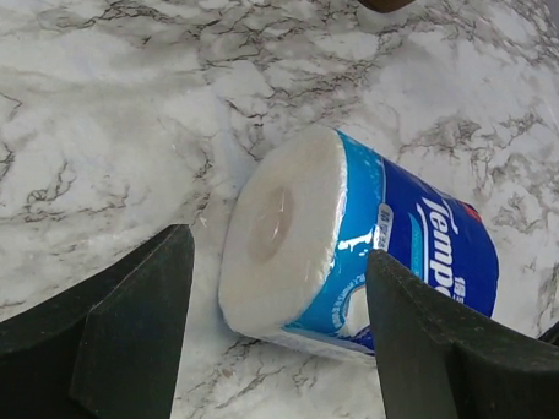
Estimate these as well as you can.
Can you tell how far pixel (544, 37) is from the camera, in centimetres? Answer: 62.9 cm
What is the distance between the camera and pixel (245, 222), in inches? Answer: 10.3 in
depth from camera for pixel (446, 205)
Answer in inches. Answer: 9.4 in
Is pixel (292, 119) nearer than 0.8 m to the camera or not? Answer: yes
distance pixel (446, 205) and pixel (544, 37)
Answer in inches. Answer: 20.9 in
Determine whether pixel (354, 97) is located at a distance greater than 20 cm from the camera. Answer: yes
